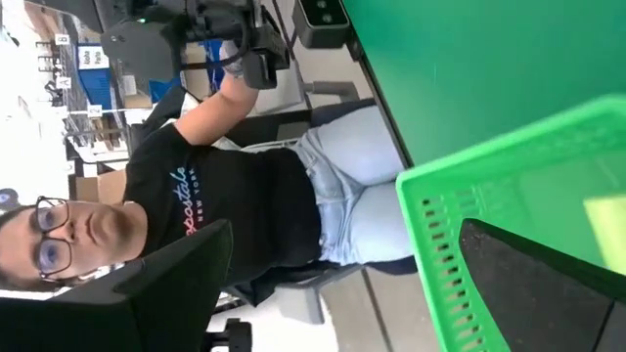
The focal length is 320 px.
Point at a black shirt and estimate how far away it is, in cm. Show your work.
Pixel: (197, 185)
Opposite edges: (126, 189), (320, 230)
Span in the image = √((320 - 126)² + (230 - 189)²) = 198 px
True span ≈ 41.5 cm
Distance from the camera = focal length · true span / span in the image = 320 · 41.5 / 198 = 67.1 cm
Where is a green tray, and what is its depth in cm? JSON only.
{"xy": [535, 181], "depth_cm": 17.3}
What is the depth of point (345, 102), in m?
0.90
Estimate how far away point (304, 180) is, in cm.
75.5
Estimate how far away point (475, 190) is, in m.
0.19
